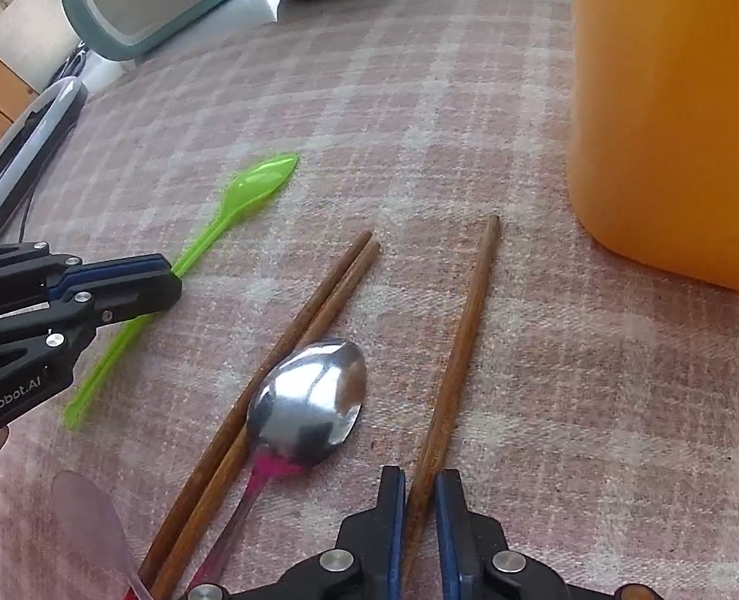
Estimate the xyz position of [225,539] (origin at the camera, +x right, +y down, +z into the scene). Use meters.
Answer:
(-0.056, 0.085, 0.131)

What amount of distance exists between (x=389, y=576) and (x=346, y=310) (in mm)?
98

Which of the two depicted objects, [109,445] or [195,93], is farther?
[195,93]

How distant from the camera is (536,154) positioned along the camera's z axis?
159 millimetres

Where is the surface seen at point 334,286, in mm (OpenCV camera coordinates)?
(-13, -5, 156)

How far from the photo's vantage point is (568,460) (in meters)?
0.112

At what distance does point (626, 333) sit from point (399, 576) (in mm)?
105

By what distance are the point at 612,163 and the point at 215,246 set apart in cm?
16.2

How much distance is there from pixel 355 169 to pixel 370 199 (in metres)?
0.020

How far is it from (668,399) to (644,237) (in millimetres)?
53

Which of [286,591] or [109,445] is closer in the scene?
[286,591]

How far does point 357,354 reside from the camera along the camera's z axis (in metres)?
0.144

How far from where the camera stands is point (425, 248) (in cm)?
15.4

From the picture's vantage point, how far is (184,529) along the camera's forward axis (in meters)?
0.133

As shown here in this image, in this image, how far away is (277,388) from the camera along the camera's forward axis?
0.449 feet

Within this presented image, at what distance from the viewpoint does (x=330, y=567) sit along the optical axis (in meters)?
0.068

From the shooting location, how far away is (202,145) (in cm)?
22.4

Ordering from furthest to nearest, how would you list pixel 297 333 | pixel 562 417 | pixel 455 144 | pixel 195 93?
pixel 195 93 → pixel 455 144 → pixel 297 333 → pixel 562 417

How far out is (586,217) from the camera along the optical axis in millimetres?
131

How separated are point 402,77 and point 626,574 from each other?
237 mm

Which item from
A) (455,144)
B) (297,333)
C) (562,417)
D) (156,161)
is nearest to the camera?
(562,417)

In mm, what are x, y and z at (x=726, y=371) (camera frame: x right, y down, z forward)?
(121, 19, 105)

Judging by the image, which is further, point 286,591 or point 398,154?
point 398,154
